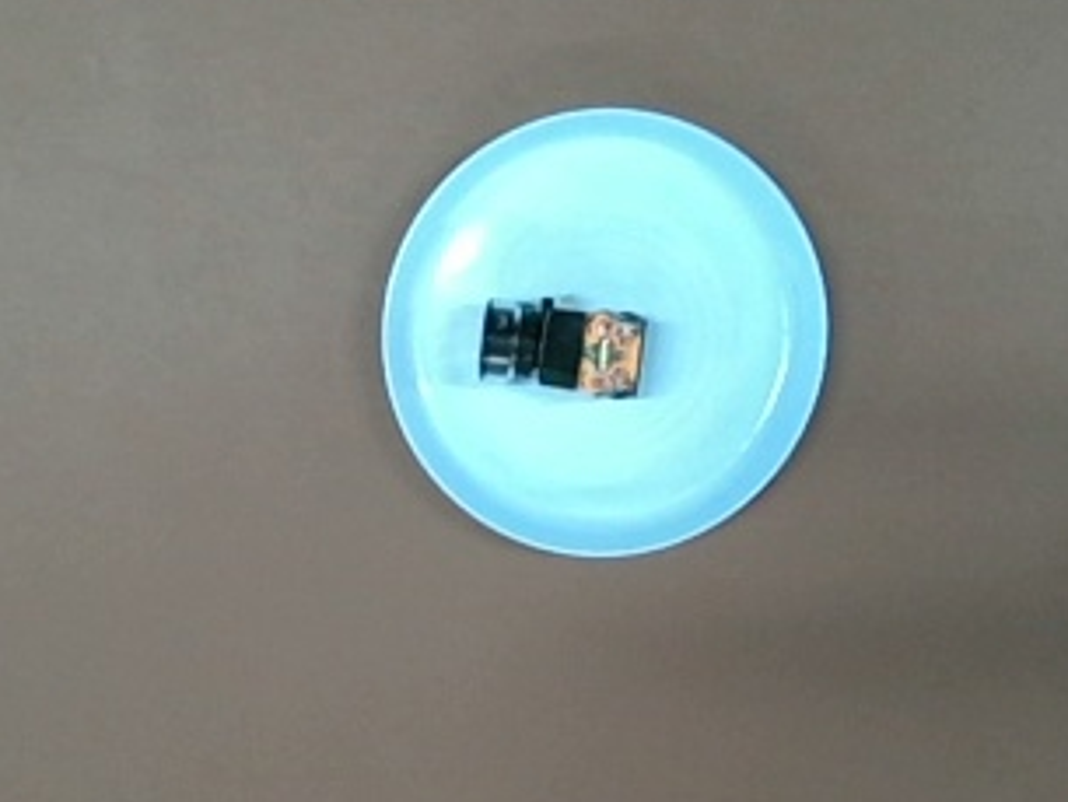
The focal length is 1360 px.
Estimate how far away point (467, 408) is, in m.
0.59
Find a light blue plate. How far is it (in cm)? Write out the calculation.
Pixel: (625, 211)
Endpoints: (383, 332), (828, 332)
Size in pixels = 828 - 383 = 445 px
Actual size ≈ 18.7 cm
Distance from the camera = focal length * actual size / size in pixels = 1360 * 18.7 / 445 = 57.2 cm
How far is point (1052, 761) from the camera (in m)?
0.61
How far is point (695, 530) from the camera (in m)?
0.58
